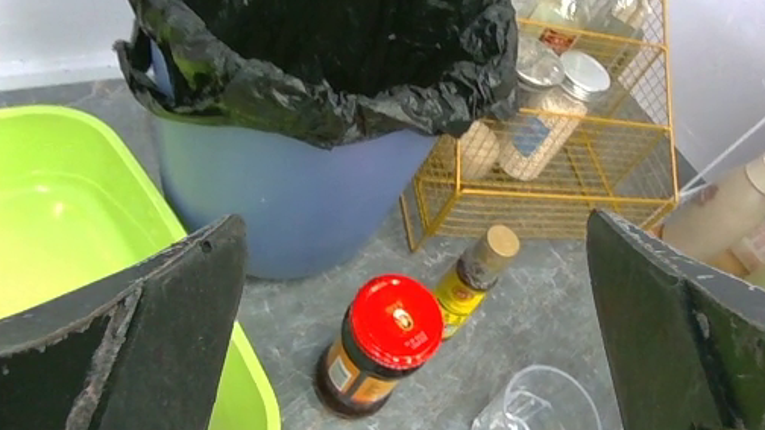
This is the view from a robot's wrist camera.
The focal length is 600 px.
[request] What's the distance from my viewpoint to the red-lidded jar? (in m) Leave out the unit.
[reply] 0.399
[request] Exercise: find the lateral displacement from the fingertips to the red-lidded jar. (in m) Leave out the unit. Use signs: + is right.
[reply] -0.018
